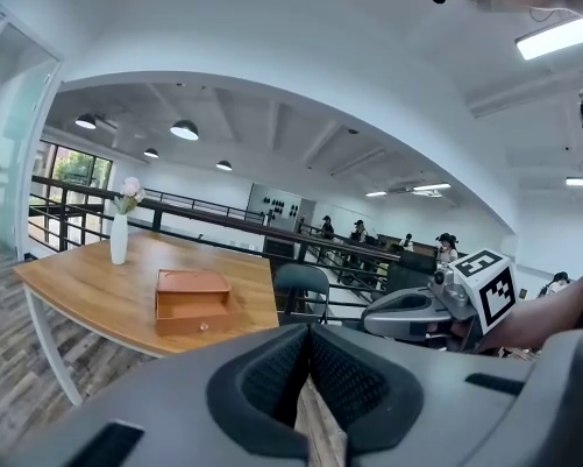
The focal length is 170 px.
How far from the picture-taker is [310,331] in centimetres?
10.2

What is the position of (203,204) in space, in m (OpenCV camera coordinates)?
(-3.475, -1.149, 6.567)

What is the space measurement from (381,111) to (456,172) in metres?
1.417

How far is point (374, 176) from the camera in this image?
595.6cm

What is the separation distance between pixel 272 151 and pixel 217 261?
6.416m

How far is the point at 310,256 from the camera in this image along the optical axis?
18.469 ft

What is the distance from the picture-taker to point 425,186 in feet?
14.305

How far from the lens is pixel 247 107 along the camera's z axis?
4323 millimetres

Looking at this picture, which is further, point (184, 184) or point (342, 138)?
point (184, 184)

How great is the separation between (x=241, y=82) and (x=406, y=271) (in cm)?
240.6

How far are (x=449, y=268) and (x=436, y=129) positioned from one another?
2634mm

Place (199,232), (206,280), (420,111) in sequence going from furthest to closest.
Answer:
(199,232) > (420,111) > (206,280)

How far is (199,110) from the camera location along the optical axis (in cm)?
501.0

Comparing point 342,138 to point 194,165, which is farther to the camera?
point 194,165

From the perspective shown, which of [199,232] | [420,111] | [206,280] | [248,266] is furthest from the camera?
[199,232]

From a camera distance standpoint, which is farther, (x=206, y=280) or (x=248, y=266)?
(x=248, y=266)

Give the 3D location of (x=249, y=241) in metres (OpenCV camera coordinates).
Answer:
(-1.390, 0.265, 5.770)

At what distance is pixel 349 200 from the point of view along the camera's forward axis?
656.3cm

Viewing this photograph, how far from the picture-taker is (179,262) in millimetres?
882

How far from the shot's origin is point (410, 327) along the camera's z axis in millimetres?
161

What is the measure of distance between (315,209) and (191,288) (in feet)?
20.092

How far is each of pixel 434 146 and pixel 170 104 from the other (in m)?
6.549

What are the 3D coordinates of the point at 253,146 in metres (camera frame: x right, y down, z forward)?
(-1.513, -3.363, 6.388)
